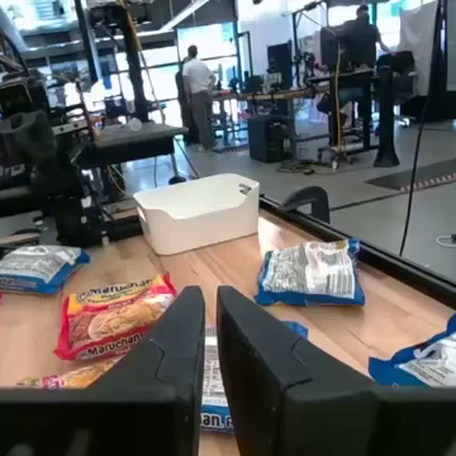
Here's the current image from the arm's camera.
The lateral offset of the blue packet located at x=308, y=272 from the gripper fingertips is 0.140 metres right.
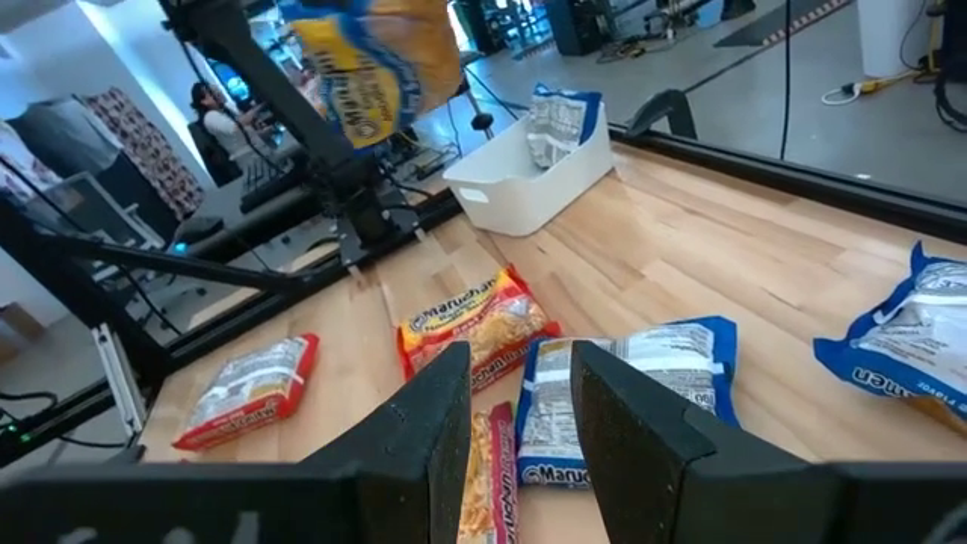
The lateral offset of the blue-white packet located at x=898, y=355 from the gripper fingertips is 0.197 metres right.
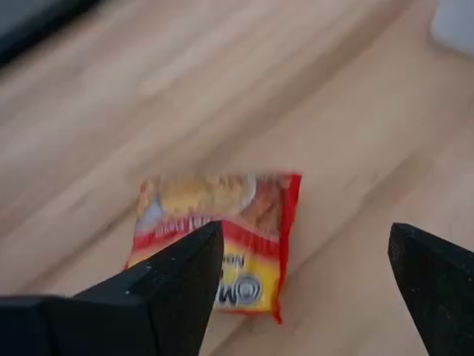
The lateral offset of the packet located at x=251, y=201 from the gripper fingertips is 0.035 metres left.
